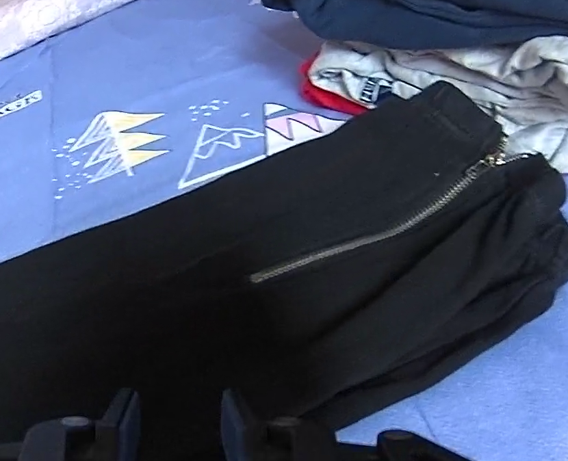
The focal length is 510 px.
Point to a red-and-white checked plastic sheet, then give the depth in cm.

I can't answer that: there isn't a red-and-white checked plastic sheet in the photo.

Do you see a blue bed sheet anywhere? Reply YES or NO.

YES

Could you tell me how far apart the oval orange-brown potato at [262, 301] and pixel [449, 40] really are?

I don't see any oval orange-brown potato in this image.

